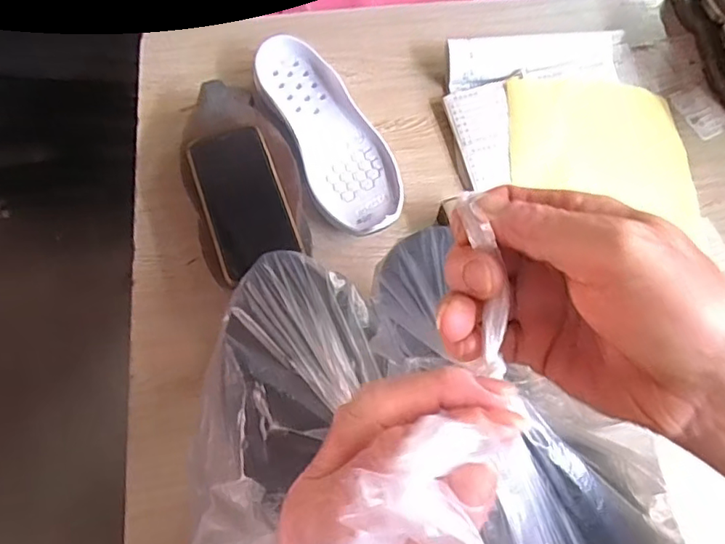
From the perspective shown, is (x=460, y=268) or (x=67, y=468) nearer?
(x=460, y=268)

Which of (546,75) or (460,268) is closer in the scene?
(460,268)

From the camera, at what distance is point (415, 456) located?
0.167 metres

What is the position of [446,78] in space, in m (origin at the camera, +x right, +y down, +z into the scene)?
(0.100, -0.231, 0.686)

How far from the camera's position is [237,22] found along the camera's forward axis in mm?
730

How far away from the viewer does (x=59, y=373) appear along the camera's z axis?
139.3cm

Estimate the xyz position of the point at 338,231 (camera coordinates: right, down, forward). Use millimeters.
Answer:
(-25, -43, 613)

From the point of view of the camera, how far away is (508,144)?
25.56 inches

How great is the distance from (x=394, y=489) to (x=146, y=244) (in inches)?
20.18

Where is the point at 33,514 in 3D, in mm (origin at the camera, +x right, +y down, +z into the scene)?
(-692, 510, 1211)

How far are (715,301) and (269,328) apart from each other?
21.6cm

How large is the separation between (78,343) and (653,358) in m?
1.467

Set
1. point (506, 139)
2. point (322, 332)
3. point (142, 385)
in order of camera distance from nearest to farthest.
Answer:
point (322, 332), point (142, 385), point (506, 139)

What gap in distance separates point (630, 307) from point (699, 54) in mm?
656

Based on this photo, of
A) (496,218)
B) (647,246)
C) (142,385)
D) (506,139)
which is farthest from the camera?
(506,139)

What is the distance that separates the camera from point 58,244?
1.419 m

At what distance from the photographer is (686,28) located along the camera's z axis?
0.721 m

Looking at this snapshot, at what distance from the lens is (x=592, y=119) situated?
2.121ft

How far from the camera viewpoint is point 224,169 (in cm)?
58.3

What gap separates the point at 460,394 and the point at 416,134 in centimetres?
51.0

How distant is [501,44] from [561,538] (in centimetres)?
59.0

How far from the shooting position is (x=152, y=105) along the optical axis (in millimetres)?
677

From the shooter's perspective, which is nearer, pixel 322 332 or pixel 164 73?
pixel 322 332
